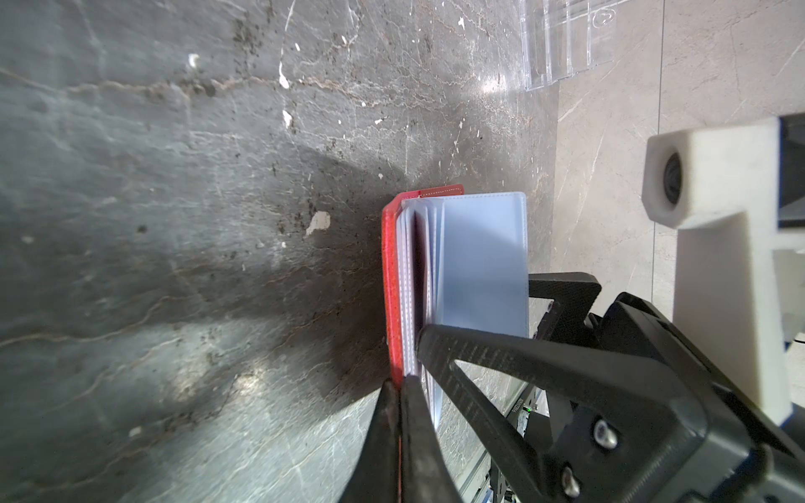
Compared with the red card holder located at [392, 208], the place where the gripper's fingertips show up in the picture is lower.
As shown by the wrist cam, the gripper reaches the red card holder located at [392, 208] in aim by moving up.
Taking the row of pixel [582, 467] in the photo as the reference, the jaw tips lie above it.
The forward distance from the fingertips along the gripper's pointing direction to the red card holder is 2.7 cm.
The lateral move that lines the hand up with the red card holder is 0.2 cm left.
